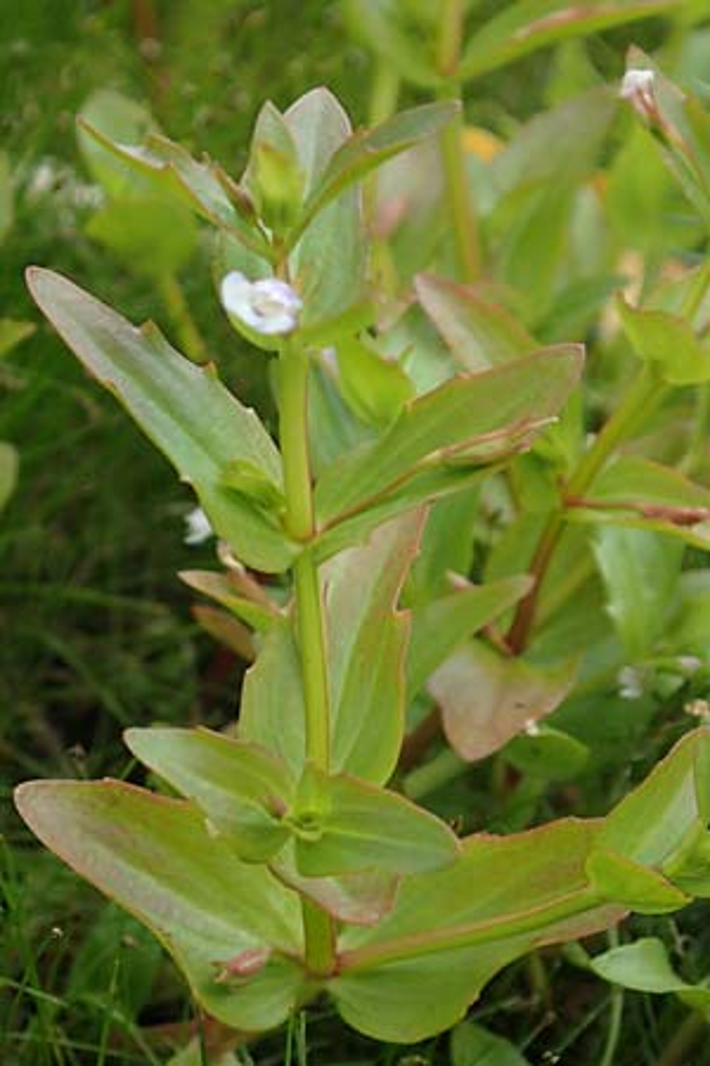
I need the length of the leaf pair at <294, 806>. At full length, the leaf pair at <294, 806> measures close to 0.02 m.
